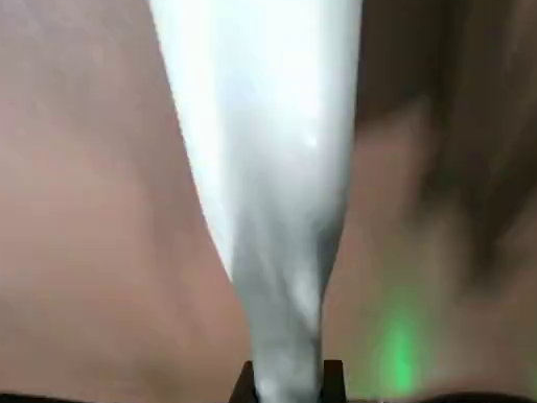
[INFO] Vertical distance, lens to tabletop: 5.7 in.
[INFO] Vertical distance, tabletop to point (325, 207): 3.2 in.
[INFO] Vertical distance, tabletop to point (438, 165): 0.0 in.
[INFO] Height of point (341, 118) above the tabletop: 3.0 in.
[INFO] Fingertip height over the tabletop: 3.5 in.
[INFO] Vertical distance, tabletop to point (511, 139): 0.0 in.
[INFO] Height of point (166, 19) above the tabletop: 2.9 in.
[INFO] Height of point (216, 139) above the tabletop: 3.2 in.
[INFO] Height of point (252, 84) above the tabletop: 3.1 in.
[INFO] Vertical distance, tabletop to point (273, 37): 3.0 in.
